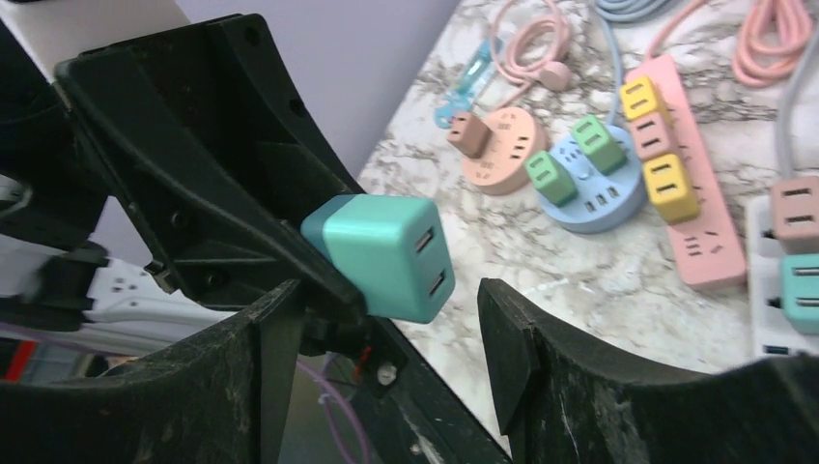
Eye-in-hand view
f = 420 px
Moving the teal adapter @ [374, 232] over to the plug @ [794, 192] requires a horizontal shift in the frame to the right.
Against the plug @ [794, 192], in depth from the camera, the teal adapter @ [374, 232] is closer.
